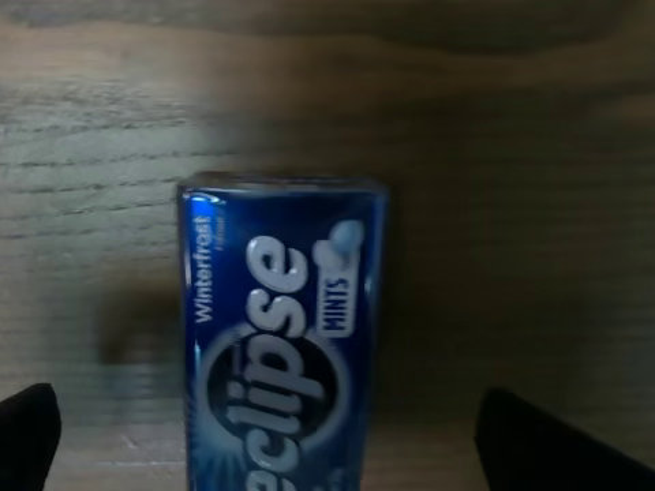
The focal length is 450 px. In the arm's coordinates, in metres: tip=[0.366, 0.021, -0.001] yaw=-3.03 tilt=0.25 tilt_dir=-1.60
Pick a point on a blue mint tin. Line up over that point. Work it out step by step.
Blue mint tin: at (280, 343)
Where the gripper would land: (271, 386)
Offset right in the picture ≈ 0.001 m
Offset up in the picture ≈ 0.017 m
Picture right, in the arm's axes = (cos(yaw), sin(yaw)) = (cos(-3.03), sin(-3.03)) = (-0.994, -0.111)
Picture up, in the arm's axes = (-sin(yaw), cos(yaw)) = (0.111, -0.994)
Move = offset right × picture right + offset up × picture up = 0.001 × (-0.994, -0.111) + 0.017 × (0.111, -0.994) = (0.001, -0.017) m
Goal = tip + move = (0.366, 0.021) + (0.001, -0.017) = (0.367, 0.004) m
Distance to move = √(0.001² + (-0.017)²) = 0.017 m
Lined up already (within 0.02 m)? 0.017 < 0.02, so yes
